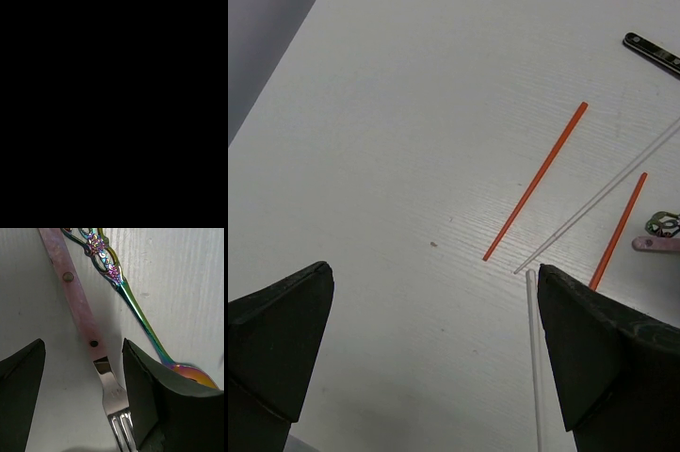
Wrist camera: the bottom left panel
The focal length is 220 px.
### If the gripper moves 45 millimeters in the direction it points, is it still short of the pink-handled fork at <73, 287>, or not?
no

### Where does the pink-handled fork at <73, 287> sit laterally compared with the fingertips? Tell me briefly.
Maybe 6 millimeters to the left.

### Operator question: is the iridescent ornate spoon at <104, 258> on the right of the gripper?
yes

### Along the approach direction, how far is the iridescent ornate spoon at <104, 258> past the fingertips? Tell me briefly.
37 millimeters more.

